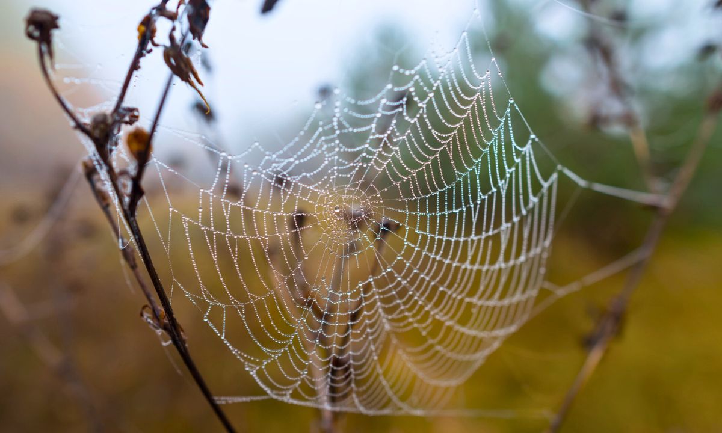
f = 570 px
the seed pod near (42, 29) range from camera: 32.8 centimeters
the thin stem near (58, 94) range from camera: 31.2 centimeters
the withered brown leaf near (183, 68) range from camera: 31.8 centimeters
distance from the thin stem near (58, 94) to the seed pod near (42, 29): 4.8 centimeters
